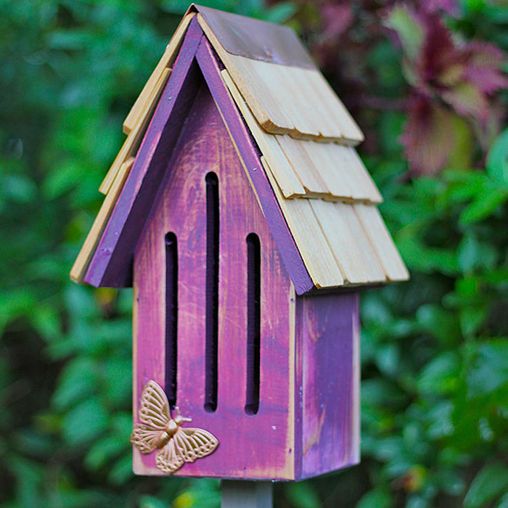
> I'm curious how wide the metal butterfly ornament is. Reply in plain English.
Roughly 6.1 centimetres.
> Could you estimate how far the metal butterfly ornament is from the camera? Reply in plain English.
It's 90.5 centimetres away.
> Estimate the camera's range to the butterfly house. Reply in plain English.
Close to 89.3 centimetres.
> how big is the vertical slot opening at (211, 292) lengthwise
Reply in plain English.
It comes to about 18.4 centimetres.
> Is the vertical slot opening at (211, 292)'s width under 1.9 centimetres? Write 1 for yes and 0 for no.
1
